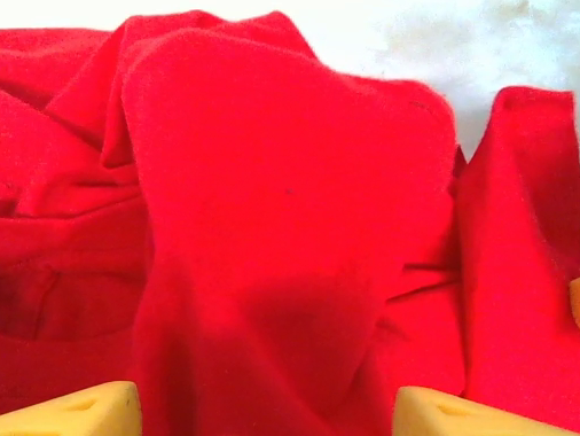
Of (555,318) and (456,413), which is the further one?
(555,318)

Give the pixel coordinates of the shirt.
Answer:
(272, 227)

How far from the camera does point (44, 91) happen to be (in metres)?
0.175

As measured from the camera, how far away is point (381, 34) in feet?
0.834

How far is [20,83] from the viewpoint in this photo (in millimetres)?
175

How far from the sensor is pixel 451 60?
0.251m

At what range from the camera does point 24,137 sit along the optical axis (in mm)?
166

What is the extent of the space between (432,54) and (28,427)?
0.821ft

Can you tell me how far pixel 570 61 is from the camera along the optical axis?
9.97 inches

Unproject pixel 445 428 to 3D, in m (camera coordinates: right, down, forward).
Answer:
(0.025, 0.034, 0.072)

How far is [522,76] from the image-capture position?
0.819 ft

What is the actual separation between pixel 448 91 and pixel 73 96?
0.183 m

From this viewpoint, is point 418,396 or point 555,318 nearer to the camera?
point 418,396

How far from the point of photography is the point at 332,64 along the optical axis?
0.248m

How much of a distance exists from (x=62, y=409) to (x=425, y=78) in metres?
0.231

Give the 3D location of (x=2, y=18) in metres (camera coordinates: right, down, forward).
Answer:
(-0.162, -0.113, 0.250)

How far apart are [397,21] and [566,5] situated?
0.095m
